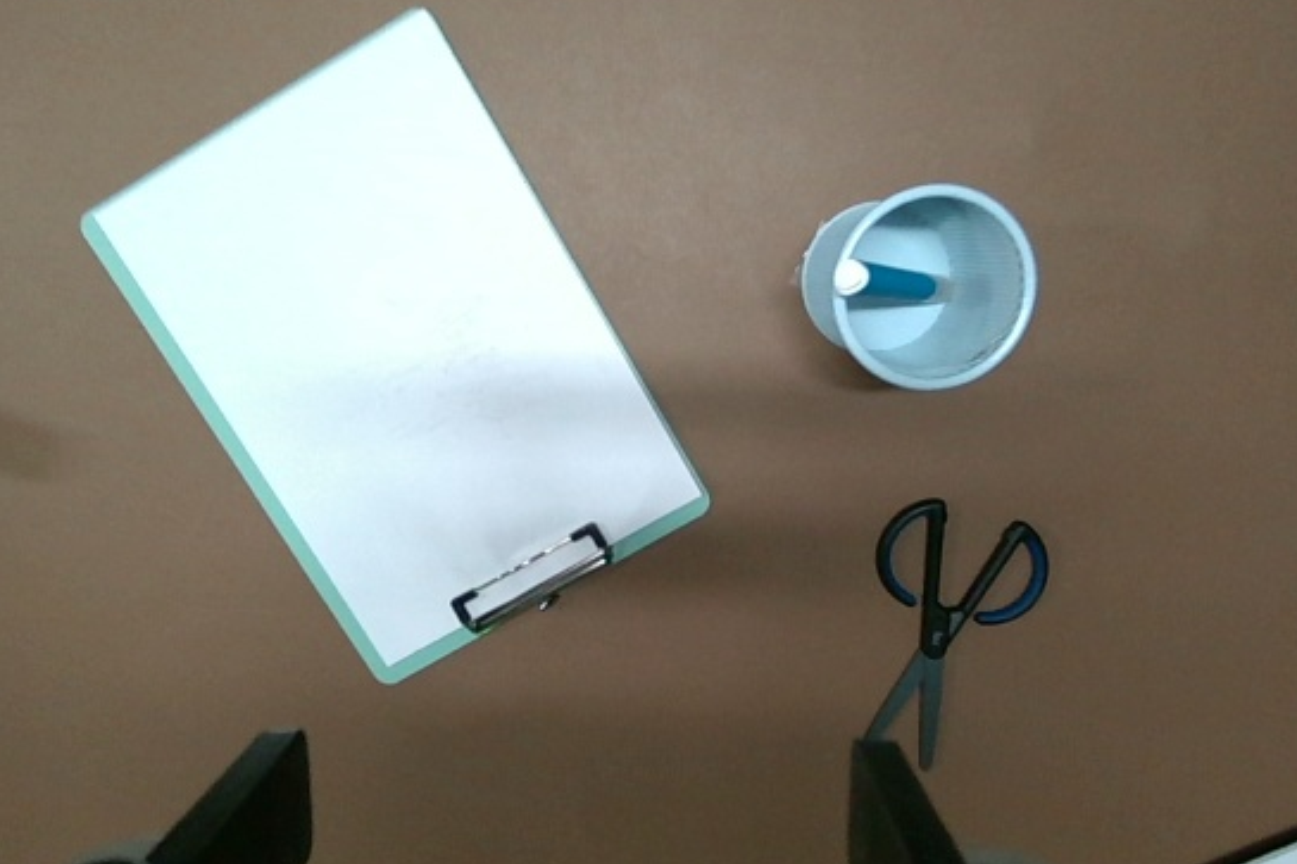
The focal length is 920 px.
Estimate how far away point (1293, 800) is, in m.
0.550
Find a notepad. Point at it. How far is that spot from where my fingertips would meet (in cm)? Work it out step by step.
Where the fingertips would meet: at (587, 760), depth ~ 16.4 cm
Notepad: at (353, 279), depth ~ 49.7 cm
Ahead = object depth - fingertip depth = 49.7 - 16.4 = 33.3 cm
Right of the fingertips ~ -14.9 cm
Down from the fingertips ~ -13.9 cm
Distance = sqrt(ahead**2 + right**2 + down**2) = sqrt(33.3**2 + (-14.9)**2 + (-13.9)**2) = 39.0 cm
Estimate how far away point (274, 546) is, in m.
0.525
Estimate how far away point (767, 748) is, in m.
0.546
